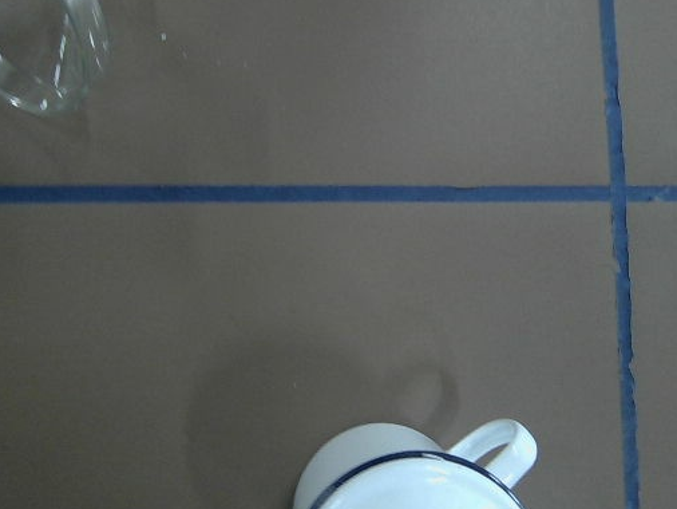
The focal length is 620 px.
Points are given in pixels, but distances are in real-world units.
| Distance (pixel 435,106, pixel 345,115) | 2.2 inches |
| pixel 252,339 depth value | 14.4 inches |
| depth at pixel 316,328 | 14.5 inches |
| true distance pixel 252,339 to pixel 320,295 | 1.9 inches |
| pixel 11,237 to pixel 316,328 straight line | 7.3 inches |
